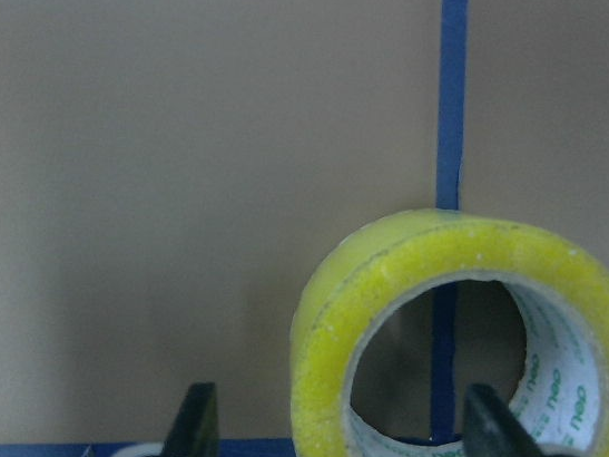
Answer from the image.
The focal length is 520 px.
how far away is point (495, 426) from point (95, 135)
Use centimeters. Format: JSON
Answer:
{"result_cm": 16.6}
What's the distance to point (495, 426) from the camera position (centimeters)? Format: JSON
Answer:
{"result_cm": 13.5}
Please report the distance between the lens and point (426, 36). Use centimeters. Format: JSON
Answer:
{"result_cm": 19.6}
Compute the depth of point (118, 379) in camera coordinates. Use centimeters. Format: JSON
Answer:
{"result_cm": 20.2}
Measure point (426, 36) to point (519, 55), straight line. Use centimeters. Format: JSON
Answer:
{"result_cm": 3.7}
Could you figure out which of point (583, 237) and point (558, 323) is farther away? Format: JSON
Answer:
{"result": "point (583, 237)"}
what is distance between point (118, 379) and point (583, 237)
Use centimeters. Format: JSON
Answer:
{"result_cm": 19.2}
